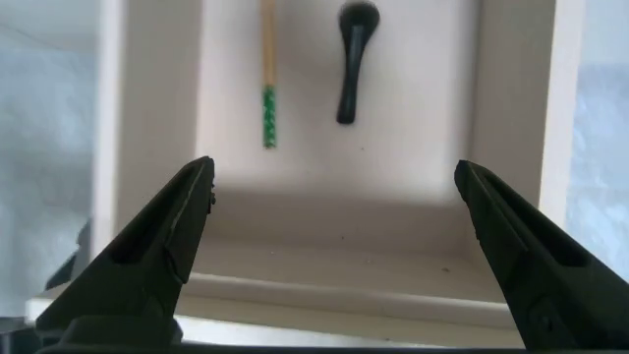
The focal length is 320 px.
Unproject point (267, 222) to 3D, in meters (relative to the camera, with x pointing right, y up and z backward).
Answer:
(-0.053, -0.055, -0.380)

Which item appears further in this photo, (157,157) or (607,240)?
(607,240)

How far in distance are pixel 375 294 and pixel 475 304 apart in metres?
0.064

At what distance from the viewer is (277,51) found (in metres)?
0.368

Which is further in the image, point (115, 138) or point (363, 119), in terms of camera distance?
point (363, 119)

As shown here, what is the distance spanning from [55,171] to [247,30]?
0.713 m

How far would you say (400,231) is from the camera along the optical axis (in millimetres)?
363

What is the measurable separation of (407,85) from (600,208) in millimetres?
590

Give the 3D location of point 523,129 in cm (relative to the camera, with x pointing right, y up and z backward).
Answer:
(15.0, 3.4, -22.9)

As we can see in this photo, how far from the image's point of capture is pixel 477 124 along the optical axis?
32.0cm

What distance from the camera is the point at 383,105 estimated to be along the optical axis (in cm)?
36.0

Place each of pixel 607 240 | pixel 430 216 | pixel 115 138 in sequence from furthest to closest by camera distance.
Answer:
pixel 607 240, pixel 430 216, pixel 115 138

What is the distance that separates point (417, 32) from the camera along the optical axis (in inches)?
13.60

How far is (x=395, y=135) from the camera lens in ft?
1.190

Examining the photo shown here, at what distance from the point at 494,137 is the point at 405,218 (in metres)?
0.130

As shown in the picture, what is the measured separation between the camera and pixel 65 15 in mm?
421

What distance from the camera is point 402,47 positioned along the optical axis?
349 mm

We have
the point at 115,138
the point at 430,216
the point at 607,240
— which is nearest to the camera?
the point at 115,138

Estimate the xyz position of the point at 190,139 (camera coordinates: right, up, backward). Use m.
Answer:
(-0.140, 0.042, -0.367)

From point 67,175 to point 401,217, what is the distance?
821 mm

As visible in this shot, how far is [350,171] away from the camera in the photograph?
1.225 feet

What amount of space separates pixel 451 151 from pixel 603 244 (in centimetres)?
56.5

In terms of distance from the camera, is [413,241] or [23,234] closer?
[413,241]
